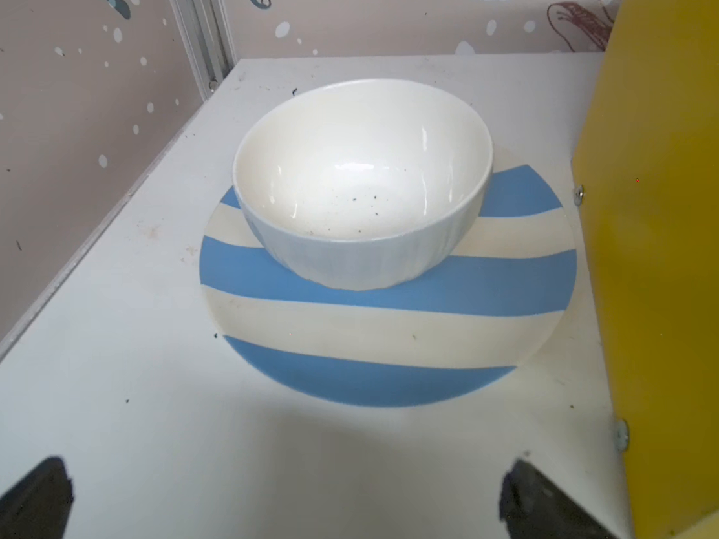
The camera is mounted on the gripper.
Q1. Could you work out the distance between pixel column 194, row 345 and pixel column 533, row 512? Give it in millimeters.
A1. Close to 175 millimeters.

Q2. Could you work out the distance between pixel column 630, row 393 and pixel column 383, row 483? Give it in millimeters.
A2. Close to 97 millimeters.

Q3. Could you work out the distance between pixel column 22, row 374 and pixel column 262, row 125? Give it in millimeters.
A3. Close to 183 millimeters.

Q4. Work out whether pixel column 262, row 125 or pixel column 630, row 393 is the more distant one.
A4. Pixel column 262, row 125.

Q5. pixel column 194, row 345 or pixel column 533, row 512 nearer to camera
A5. Pixel column 533, row 512 sits closer.

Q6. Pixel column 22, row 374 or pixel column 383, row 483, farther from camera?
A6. That would be pixel column 22, row 374.

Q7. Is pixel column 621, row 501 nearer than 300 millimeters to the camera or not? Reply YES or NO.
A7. YES

